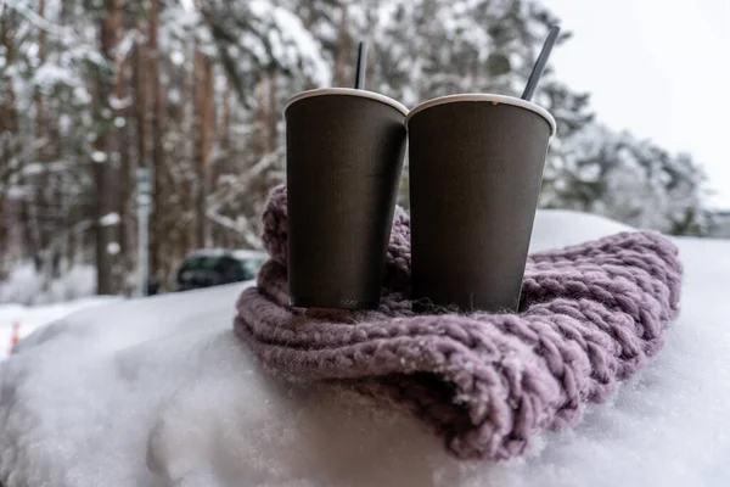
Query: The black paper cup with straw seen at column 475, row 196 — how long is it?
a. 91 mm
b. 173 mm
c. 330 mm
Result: b
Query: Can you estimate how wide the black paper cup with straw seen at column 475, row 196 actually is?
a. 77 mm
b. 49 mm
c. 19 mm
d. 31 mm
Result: a
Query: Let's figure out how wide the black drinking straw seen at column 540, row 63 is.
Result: 6 mm.
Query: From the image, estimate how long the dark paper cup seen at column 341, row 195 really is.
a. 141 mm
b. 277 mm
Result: a
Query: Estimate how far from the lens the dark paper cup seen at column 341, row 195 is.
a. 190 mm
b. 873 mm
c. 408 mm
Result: c
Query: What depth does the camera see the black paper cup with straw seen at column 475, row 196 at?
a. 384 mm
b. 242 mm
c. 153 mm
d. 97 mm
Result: a
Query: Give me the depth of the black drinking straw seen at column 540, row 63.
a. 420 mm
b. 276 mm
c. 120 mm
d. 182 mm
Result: a
